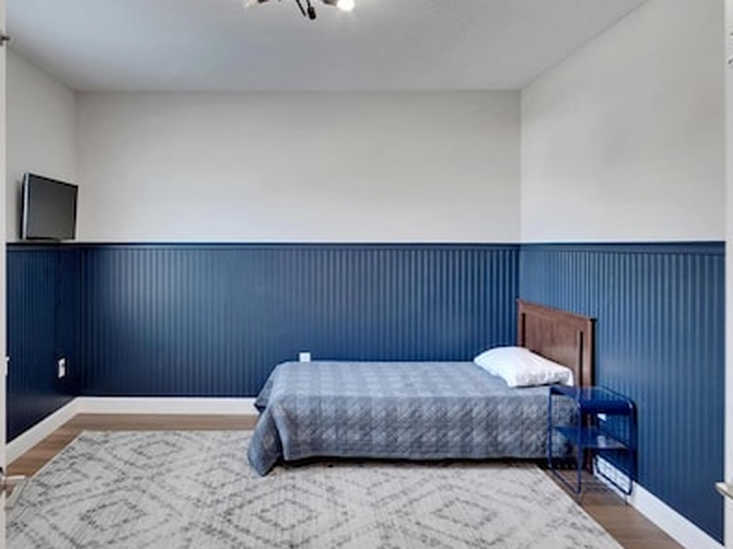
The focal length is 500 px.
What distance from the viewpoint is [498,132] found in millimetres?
4321

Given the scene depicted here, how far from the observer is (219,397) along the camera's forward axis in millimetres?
4114

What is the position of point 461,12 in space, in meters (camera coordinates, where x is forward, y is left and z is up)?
(2.72, -0.51, 1.45)

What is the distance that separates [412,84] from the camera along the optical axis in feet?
13.1

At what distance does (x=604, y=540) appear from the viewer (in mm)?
2623

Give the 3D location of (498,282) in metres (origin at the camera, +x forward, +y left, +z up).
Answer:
(4.40, -1.08, -0.05)

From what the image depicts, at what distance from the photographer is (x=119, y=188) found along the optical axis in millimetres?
3955

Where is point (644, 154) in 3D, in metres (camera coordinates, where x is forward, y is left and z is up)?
(2.82, -1.46, 0.65)

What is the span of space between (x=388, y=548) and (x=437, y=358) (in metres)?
2.07

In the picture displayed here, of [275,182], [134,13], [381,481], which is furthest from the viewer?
[275,182]

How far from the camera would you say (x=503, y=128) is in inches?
170

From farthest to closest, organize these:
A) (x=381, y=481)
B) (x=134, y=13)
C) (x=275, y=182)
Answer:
(x=275, y=182) > (x=381, y=481) > (x=134, y=13)

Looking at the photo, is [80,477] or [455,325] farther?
[455,325]

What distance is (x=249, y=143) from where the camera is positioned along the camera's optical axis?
13.4 feet

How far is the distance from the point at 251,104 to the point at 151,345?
87.0 inches

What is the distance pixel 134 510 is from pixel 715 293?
117 inches

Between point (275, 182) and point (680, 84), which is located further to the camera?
point (275, 182)

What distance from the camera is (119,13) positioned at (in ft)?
8.21

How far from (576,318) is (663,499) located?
1105 millimetres

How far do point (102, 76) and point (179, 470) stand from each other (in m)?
2.90

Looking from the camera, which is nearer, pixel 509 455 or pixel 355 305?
pixel 509 455

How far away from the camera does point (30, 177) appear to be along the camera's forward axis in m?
3.02

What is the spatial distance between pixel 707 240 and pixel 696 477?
1086mm
